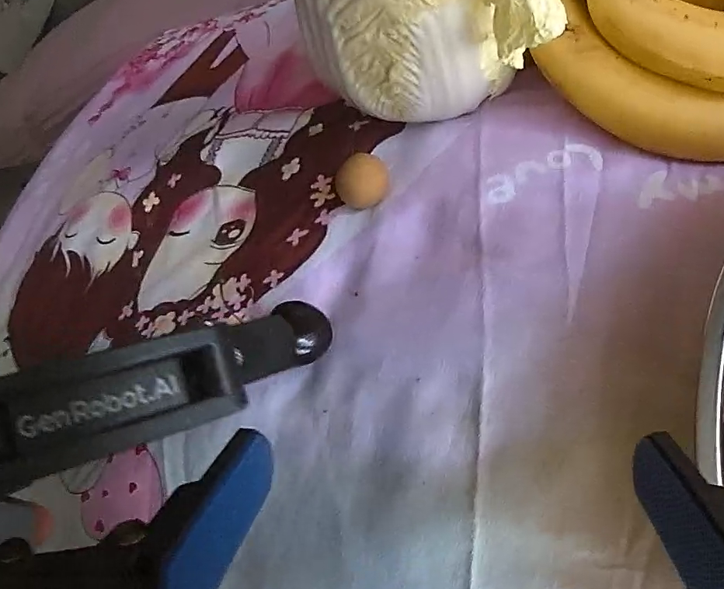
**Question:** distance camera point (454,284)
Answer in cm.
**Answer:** Estimated at 18.9cm.

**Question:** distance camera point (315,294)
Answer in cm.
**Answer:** Estimated at 21.6cm.

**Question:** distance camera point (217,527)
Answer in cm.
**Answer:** Estimated at 8.2cm.

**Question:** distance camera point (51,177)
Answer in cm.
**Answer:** Estimated at 39.8cm.

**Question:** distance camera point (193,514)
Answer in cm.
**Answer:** Estimated at 7.7cm.

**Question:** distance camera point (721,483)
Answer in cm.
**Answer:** Estimated at 9.4cm.

